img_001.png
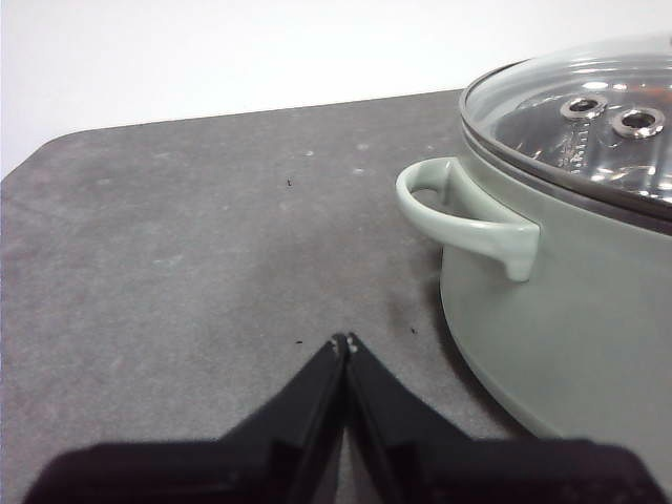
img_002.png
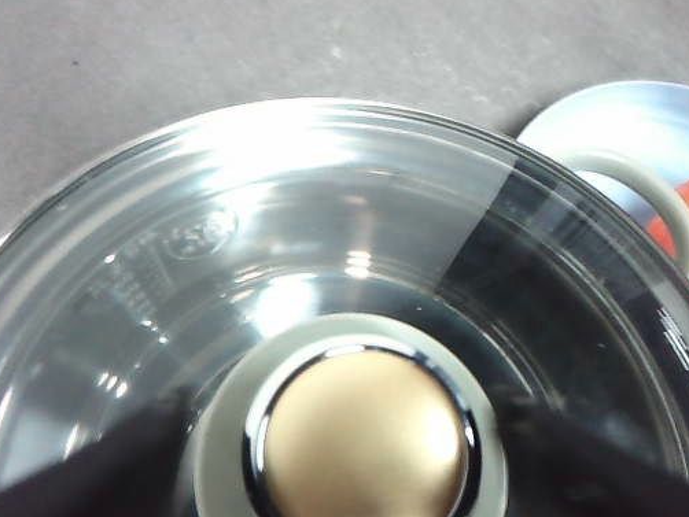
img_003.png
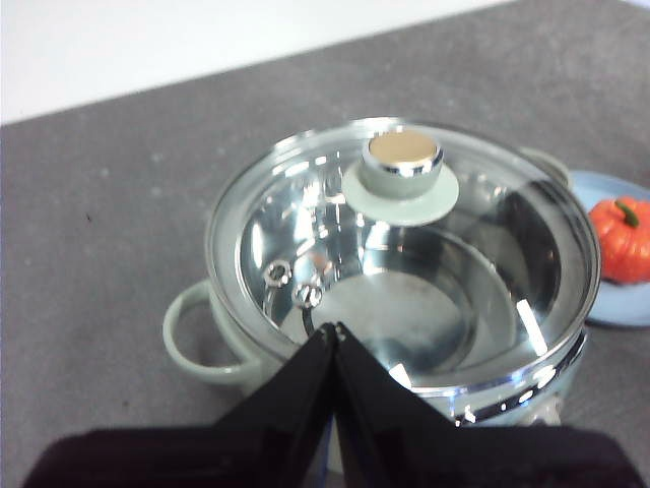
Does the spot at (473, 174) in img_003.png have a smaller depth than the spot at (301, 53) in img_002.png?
Yes
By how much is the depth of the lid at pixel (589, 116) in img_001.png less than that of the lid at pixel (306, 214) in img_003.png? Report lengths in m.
0.083 m
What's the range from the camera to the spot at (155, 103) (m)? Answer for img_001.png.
0.722 m
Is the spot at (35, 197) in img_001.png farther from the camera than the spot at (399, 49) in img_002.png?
Yes
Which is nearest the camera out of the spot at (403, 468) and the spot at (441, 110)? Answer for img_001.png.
The spot at (403, 468)
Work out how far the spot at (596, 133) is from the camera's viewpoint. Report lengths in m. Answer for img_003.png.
0.589 m
